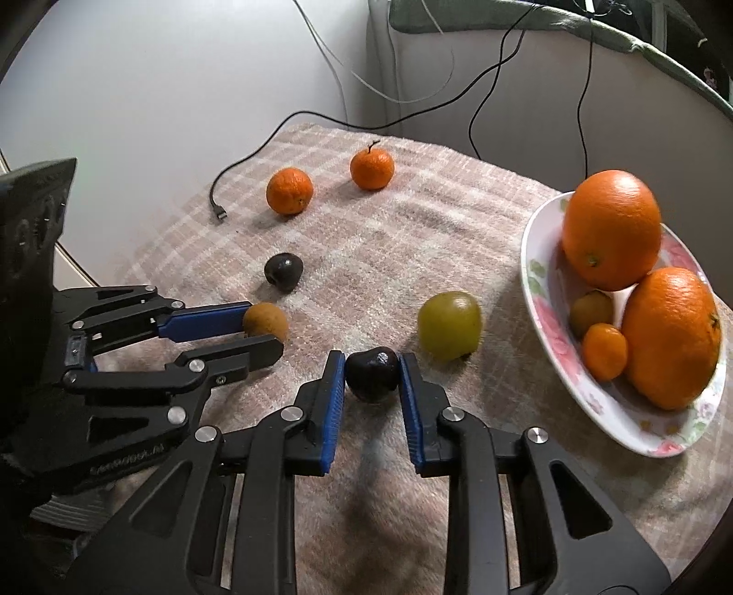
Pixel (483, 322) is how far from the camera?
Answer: I'd say 0.146m.
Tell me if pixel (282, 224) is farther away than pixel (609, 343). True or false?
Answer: true
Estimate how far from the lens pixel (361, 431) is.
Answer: About 0.121m from the camera.
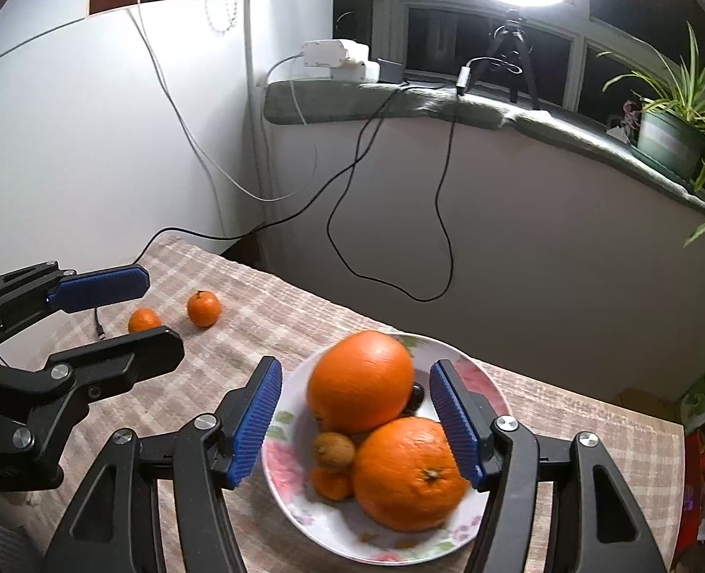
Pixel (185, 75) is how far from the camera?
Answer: I'd say 0.342m.
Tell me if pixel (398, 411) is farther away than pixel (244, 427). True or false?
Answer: true
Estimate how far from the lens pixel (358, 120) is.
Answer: About 0.432m from the camera.
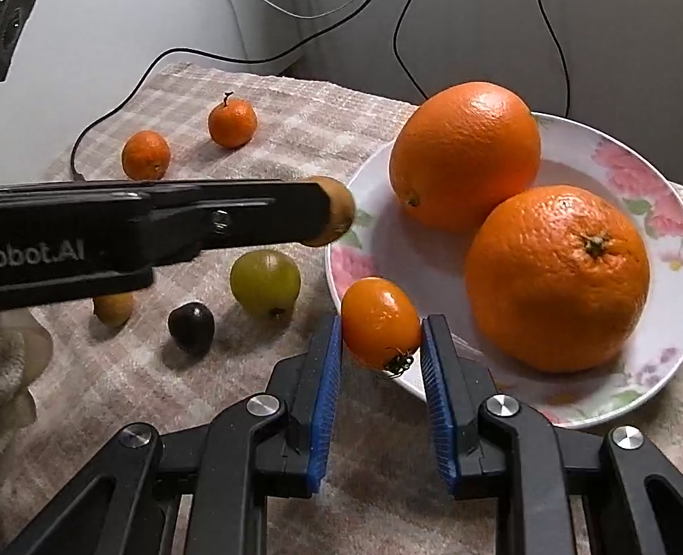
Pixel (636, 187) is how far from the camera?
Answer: I'd say 0.177m.
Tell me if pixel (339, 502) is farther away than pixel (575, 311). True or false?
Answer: true
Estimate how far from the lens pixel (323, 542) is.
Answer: About 0.140m from the camera.
